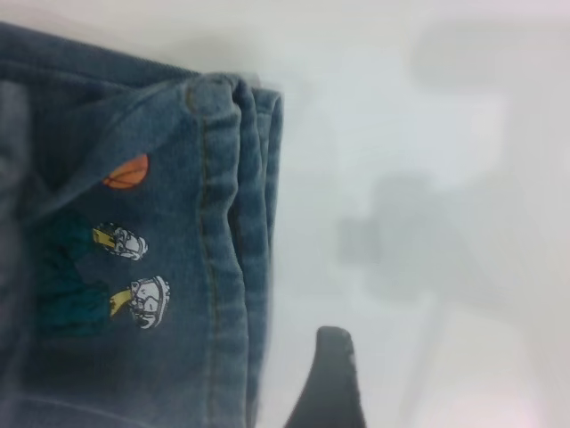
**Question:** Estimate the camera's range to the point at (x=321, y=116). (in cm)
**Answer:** Close to 25.5 centimeters.

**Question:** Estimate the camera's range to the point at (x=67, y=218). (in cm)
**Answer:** Close to 24.2 centimeters.

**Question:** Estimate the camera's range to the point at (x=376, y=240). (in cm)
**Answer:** Close to 26.0 centimeters.

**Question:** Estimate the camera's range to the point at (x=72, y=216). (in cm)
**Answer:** Close to 24.3 centimeters.

